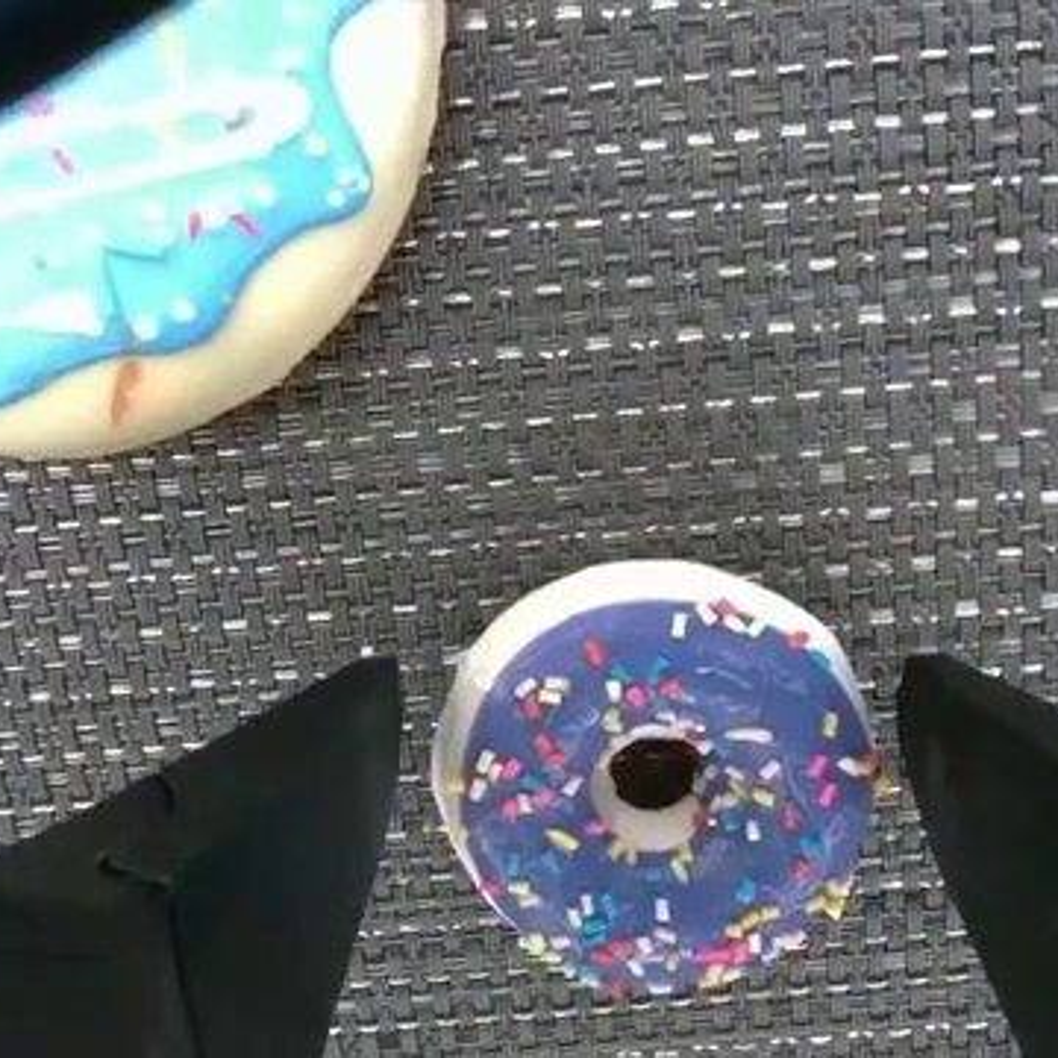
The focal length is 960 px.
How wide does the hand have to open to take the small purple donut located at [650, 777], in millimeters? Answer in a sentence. The width across the small purple donut located at [650, 777] works out to 45 mm.
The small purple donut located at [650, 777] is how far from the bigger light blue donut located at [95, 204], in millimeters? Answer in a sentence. From the bigger light blue donut located at [95, 204] to the small purple donut located at [650, 777] it is 76 mm.
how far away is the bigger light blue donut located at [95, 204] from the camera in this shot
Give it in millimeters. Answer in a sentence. The distance between the lens and the bigger light blue donut located at [95, 204] is 78 mm.
